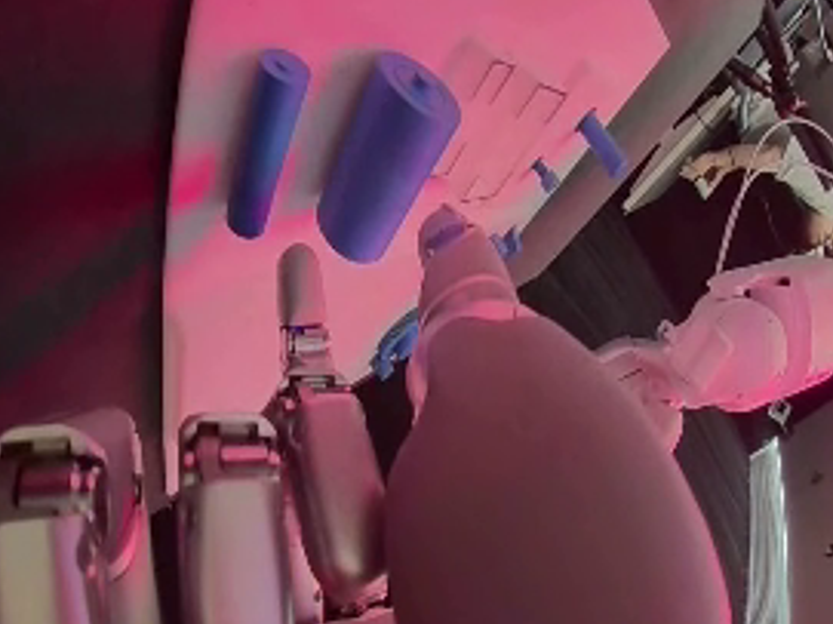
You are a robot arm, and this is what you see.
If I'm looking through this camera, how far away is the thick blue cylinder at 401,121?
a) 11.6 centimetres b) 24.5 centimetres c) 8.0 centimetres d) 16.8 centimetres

a

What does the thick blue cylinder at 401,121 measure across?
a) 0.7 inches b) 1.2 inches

b

